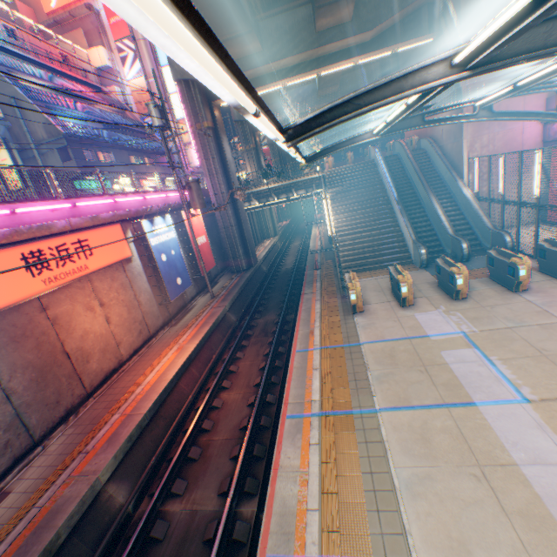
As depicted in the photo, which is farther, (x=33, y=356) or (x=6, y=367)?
(x=33, y=356)

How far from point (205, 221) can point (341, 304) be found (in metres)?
13.7

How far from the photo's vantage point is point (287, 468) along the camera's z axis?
19.8 ft

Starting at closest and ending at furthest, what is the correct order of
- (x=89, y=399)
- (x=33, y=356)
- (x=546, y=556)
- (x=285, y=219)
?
(x=546, y=556)
(x=33, y=356)
(x=89, y=399)
(x=285, y=219)

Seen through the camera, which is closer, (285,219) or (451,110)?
(451,110)

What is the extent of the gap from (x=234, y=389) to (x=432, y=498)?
7467 mm

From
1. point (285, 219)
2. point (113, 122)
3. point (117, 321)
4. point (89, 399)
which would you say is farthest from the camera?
point (285, 219)

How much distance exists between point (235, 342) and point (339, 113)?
1114 centimetres

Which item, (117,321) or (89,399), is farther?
(117,321)

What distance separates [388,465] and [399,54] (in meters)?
32.3

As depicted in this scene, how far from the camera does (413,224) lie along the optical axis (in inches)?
699

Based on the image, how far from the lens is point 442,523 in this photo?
14.9ft

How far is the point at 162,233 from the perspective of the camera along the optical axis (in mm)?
14891

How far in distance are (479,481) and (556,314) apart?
23.0 feet

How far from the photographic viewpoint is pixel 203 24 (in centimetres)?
162

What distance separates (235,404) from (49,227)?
883 centimetres

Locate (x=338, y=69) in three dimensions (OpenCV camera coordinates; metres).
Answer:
(4.09, -14.14, 18.81)

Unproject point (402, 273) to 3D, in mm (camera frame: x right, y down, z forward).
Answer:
(4989, -193, 11203)

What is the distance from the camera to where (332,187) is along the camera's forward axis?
2150cm

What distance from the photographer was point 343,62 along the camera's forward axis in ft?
59.3

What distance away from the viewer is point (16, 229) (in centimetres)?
840

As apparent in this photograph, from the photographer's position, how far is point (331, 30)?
54.1 feet

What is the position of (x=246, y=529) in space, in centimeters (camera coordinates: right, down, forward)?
(-70, 556, 616)
